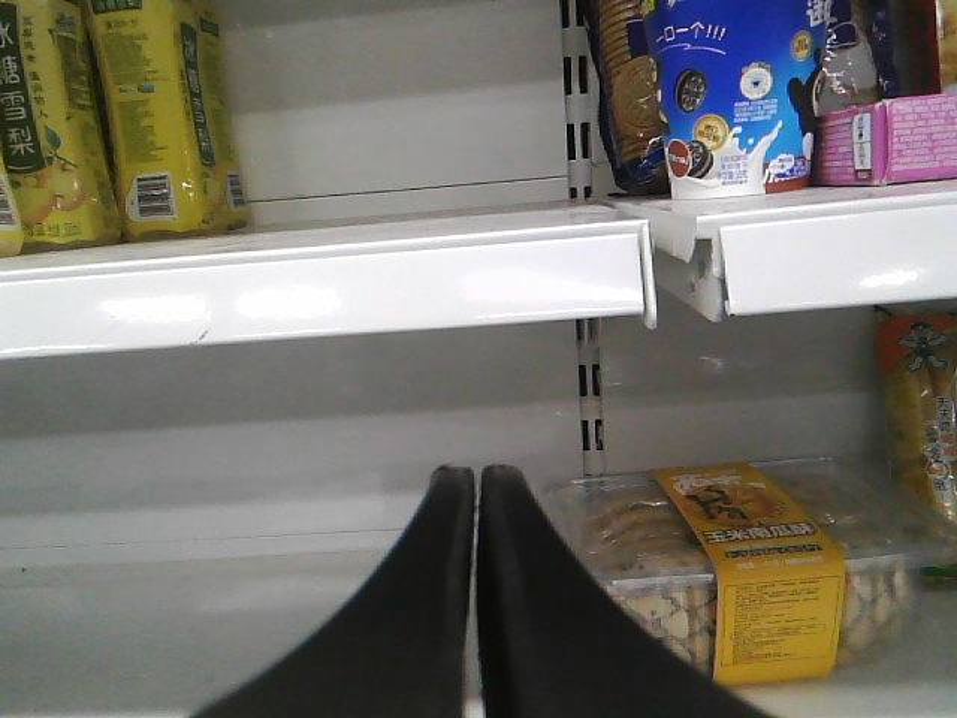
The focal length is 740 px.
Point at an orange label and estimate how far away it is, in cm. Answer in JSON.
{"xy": [752, 564], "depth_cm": 42.8}
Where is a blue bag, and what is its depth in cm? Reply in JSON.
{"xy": [728, 89], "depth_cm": 34.8}
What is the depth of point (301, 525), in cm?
68.1
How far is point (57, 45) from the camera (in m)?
0.44
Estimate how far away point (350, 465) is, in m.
0.67
